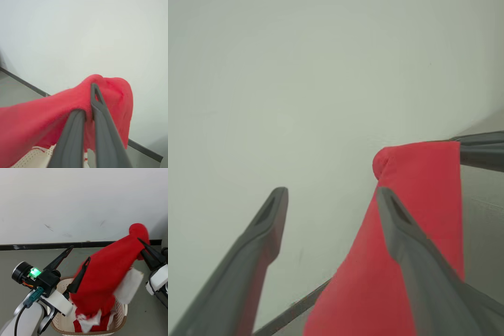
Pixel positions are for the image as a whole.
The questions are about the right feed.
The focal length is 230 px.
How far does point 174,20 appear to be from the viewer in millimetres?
340

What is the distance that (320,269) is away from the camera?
26.71 inches

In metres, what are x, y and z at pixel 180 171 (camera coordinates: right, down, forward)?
(-0.284, 0.006, 0.411)

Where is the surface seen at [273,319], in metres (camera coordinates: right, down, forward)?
(-0.170, 0.414, 0.626)

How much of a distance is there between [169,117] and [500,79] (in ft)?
3.986

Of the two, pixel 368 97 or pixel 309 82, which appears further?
pixel 368 97

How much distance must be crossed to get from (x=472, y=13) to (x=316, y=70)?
2.096 ft

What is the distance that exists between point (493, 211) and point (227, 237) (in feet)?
1.819

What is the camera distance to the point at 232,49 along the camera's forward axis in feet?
1.304

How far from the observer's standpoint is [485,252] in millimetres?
471

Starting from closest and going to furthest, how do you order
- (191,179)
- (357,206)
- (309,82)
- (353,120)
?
(191,179) < (309,82) < (353,120) < (357,206)

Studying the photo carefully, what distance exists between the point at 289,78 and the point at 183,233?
374mm

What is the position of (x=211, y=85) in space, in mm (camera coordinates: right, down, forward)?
(-221, -146, 398)

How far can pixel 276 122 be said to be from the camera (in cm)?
48.5

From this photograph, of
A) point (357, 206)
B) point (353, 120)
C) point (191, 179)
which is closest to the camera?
point (191, 179)

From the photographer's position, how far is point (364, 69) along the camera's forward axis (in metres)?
0.569

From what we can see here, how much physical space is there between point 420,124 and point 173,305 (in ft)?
2.616

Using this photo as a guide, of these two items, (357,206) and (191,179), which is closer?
(191,179)

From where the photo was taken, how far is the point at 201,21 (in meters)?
0.360

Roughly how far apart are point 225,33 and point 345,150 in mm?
365

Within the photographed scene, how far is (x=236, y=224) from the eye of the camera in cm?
49.6

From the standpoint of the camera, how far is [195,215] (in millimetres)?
445

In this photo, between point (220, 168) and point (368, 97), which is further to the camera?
point (368, 97)
